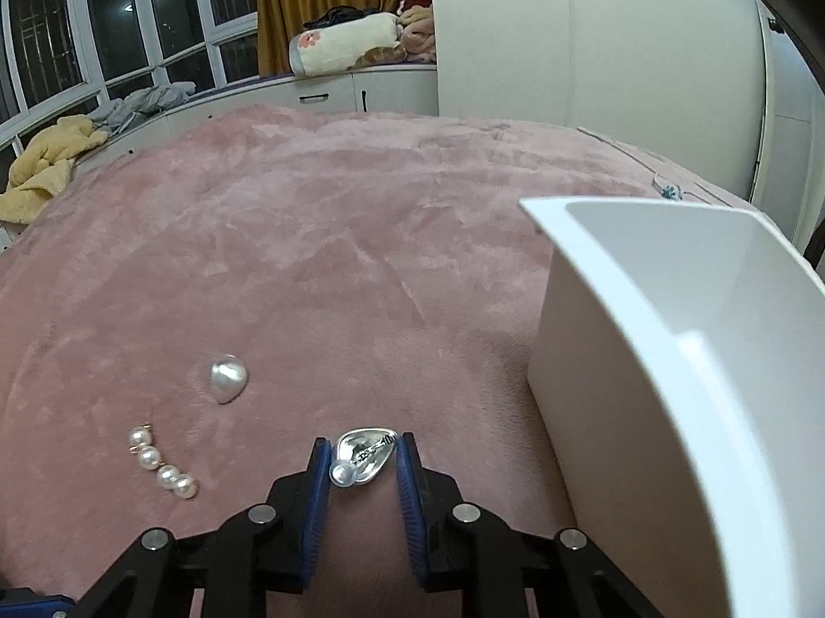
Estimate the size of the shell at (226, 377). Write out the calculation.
Physical size ≈ 2.1 cm
Edge pixels: (218, 360), (237, 397)
Apparent size = √((237 - 218)² + (397 - 360)²) = 42 px
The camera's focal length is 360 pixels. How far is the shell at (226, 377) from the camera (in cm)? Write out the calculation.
Distance from the camera = focal length × physical size / apparent size = 360 × 2.1 / 42 = 18.0 cm
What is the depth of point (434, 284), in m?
0.206
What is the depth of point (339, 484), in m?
0.117
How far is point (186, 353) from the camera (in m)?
0.184
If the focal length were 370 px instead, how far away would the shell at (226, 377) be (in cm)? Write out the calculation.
Distance from the camera = focal length × physical size / apparent size = 370 × 2.1 / 42 = 18.5 cm
